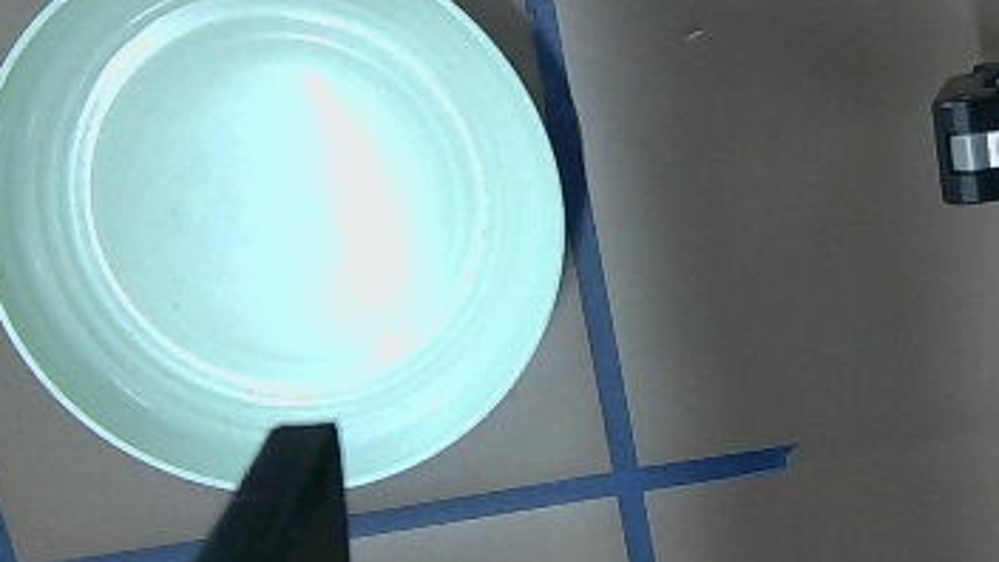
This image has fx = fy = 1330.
How far across, left or right, is the pale mint plate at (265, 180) from the jaws? left: 14.9 centimeters
Does the TCP fall short of the pale mint plate after 19 centimeters along its heading? Reply YES or NO. YES
